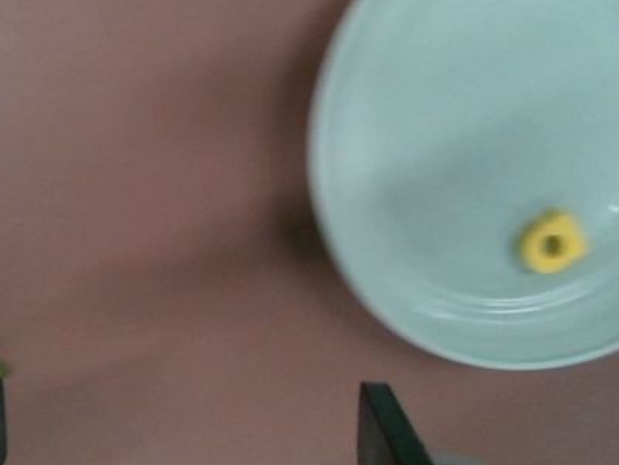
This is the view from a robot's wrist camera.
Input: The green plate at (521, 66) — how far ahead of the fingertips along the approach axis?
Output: 9 cm
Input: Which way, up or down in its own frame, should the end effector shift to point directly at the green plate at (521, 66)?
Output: up
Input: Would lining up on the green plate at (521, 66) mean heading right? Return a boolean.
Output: true
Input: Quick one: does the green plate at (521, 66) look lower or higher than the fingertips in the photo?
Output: higher
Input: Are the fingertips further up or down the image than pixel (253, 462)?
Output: up
